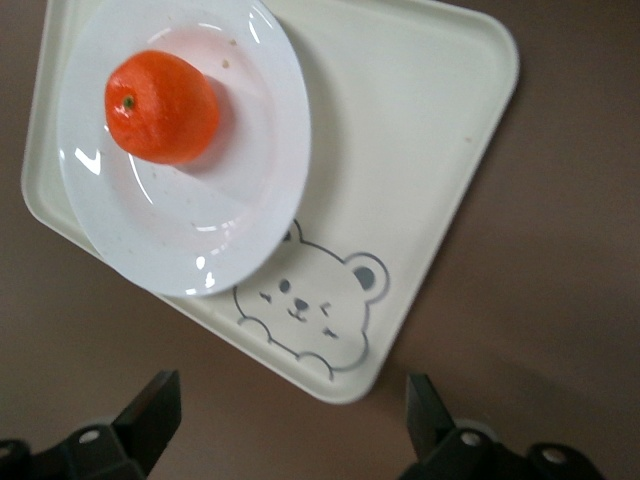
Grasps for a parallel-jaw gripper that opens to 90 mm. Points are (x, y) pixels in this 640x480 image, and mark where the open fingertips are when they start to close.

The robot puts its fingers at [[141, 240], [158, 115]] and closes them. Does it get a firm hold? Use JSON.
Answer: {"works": false, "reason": "finger_hits_object"}

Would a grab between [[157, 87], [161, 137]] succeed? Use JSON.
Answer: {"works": false, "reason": "too_narrow"}

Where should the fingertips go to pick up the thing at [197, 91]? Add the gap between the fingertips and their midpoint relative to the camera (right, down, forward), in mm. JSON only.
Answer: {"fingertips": [[154, 175], [183, 44]], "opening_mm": 90, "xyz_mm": [-106, -89, 264]}

